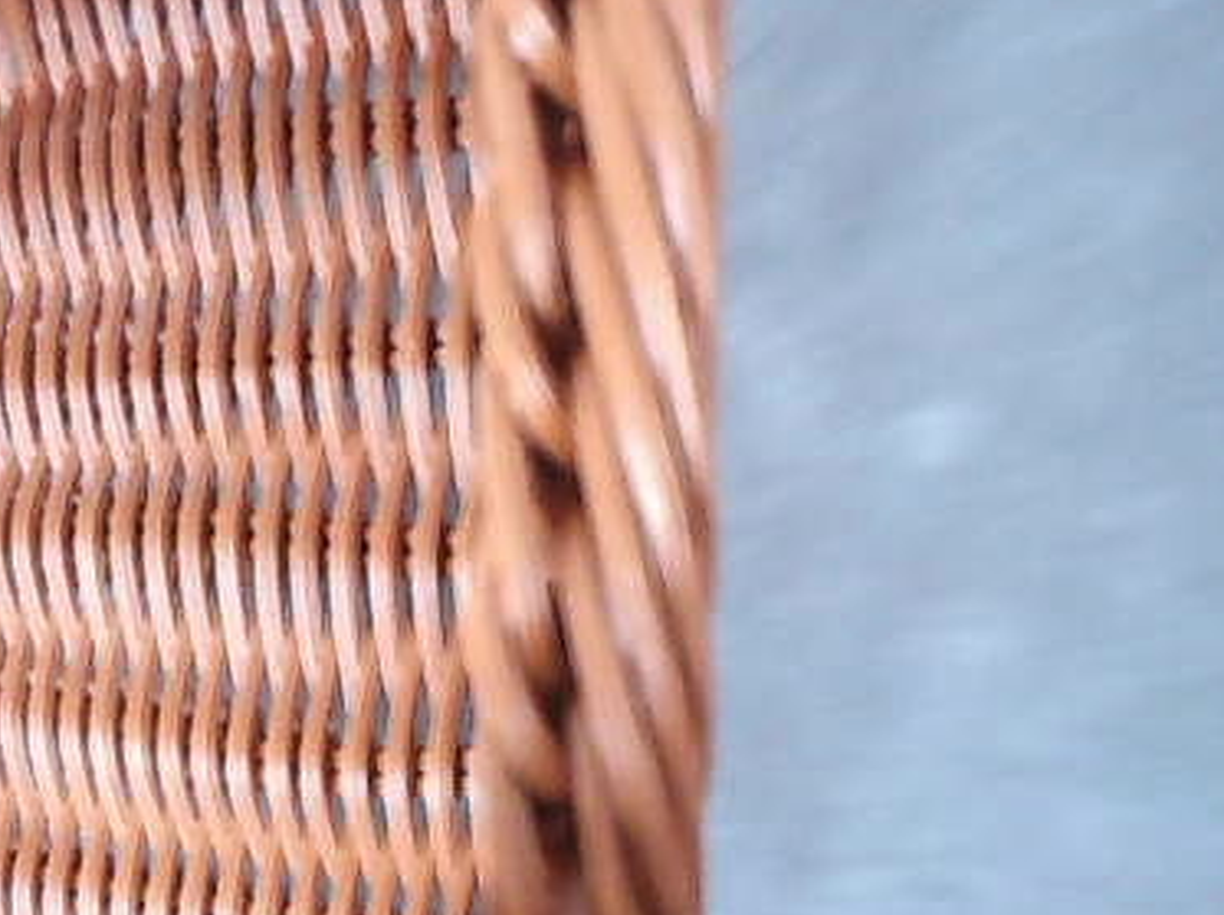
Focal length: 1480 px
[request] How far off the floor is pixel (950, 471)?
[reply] Around 0.0 inches
